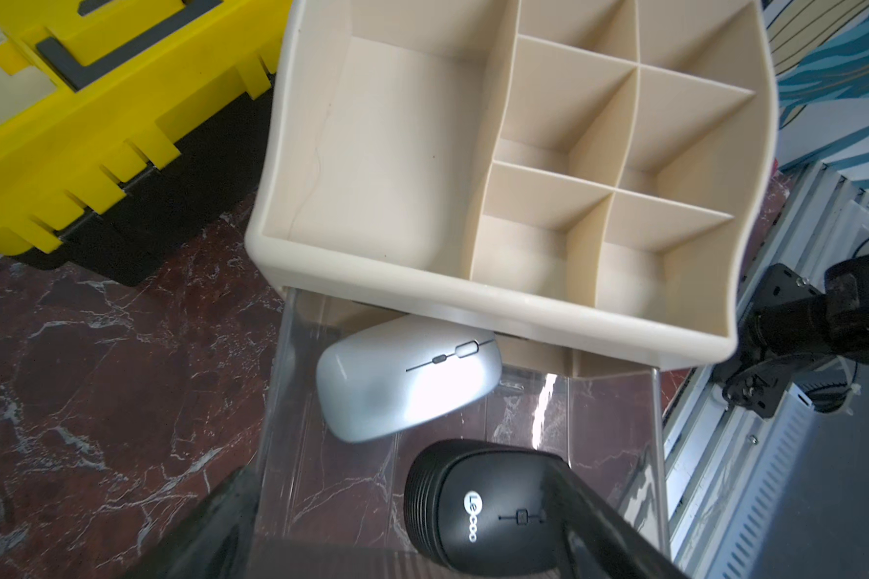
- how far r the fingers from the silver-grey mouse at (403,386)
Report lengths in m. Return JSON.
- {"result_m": 0.085}
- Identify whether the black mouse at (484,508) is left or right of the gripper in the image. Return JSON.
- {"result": "right"}
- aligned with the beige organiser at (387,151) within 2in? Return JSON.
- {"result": false}
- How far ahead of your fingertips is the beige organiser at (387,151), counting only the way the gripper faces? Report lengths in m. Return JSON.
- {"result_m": 0.123}
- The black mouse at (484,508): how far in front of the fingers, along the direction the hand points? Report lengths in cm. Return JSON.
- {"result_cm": 3.9}
